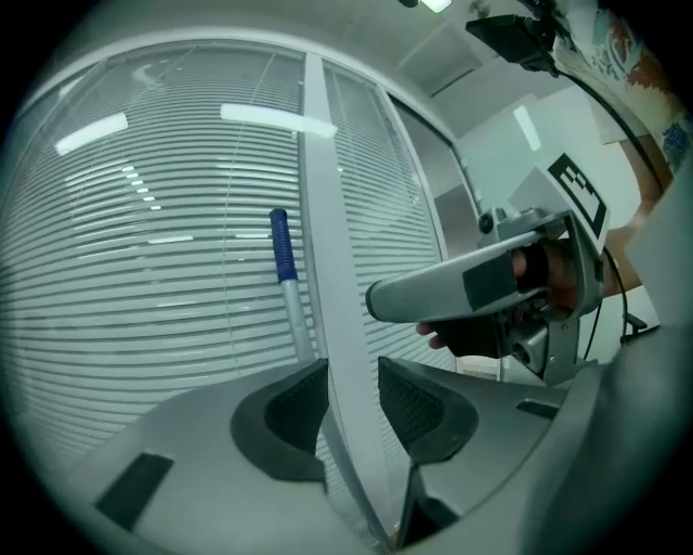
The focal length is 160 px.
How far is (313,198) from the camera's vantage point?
0.343 m

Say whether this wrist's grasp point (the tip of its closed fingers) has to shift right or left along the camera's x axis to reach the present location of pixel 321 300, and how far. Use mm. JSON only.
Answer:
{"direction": "left", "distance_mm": 63}

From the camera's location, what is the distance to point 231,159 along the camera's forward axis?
25.9 centimetres

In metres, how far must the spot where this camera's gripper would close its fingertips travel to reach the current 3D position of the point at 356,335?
0.242

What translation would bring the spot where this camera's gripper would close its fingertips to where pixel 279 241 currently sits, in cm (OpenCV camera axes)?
(-12.4, -11.4, 14.9)

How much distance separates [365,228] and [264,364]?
1.223 feet

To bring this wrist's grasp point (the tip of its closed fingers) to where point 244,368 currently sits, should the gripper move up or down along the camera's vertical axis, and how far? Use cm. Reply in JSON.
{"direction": "down", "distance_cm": 9.9}

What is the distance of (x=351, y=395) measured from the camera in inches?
12.11

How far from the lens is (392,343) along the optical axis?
0.395 meters

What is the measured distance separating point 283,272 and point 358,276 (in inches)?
7.01

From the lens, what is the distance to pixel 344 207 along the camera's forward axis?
384mm

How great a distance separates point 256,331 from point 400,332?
1.123ft

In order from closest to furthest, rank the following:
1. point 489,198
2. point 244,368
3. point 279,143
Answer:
point 244,368 → point 279,143 → point 489,198

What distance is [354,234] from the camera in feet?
1.272

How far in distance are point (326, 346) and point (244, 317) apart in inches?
6.29

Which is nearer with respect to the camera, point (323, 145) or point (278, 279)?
point (278, 279)

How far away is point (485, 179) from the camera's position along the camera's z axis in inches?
40.82

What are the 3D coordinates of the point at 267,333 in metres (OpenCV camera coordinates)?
(-0.139, 0.096, 0.256)

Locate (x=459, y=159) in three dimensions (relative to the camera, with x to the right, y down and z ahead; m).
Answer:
(1.053, -1.120, 1.182)

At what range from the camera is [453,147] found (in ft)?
3.942

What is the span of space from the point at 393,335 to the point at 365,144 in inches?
24.42

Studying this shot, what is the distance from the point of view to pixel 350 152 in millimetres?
432

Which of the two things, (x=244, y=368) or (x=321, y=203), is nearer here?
(x=244, y=368)

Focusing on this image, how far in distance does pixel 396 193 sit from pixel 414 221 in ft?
0.375

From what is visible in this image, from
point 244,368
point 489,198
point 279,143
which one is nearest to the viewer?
point 244,368

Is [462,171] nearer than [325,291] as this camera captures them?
No

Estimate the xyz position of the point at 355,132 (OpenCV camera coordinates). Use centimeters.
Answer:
(2.3, -50.7, 46.3)
